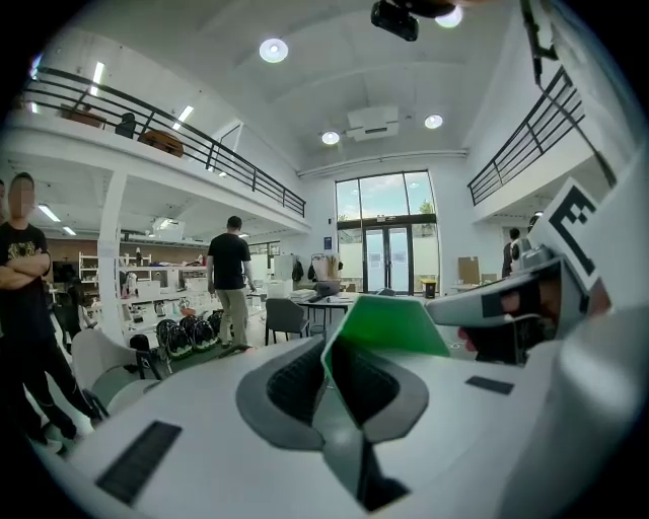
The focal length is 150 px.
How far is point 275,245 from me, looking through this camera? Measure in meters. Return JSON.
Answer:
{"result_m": 6.55}
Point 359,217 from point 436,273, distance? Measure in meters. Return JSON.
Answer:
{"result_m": 3.26}
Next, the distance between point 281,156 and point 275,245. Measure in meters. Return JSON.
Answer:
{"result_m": 3.60}
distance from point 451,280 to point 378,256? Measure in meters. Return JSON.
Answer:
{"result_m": 2.51}
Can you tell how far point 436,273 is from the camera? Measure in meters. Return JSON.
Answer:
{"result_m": 4.41}
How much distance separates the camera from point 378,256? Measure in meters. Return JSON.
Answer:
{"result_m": 5.10}
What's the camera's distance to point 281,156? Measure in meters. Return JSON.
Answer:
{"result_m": 4.54}
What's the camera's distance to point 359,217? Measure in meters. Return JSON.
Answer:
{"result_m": 5.26}
